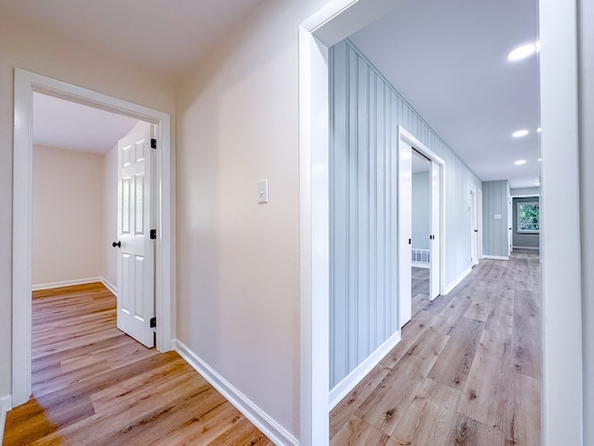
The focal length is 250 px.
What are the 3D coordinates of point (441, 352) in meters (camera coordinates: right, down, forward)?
(1.27, 1.14, 2.17)

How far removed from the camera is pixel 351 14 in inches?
40.7

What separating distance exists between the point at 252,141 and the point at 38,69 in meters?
1.51

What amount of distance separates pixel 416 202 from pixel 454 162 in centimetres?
230

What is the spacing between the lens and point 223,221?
5.44 ft

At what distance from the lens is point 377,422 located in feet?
4.65

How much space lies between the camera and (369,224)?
194cm

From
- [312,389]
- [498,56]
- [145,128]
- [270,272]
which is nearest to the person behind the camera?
[312,389]

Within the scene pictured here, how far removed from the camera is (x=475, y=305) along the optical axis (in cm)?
341

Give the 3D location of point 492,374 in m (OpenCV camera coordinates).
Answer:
(1.48, 1.14, 1.87)

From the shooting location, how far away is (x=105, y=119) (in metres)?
3.12

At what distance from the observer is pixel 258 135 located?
4.56 feet

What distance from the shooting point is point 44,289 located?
4.13m

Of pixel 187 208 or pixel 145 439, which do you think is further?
pixel 187 208

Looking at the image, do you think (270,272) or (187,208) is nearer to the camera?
(270,272)

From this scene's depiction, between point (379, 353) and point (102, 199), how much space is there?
17.8ft

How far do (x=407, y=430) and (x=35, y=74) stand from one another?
3.10 meters

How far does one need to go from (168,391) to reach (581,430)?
6.53 ft

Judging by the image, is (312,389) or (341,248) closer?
(312,389)

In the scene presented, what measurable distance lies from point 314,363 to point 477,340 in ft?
7.11

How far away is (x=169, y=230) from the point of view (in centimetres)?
217

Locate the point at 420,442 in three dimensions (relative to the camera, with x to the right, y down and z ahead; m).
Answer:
(0.64, 1.14, 1.28)

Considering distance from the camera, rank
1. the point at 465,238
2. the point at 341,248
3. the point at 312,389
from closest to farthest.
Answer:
the point at 312,389 < the point at 341,248 < the point at 465,238
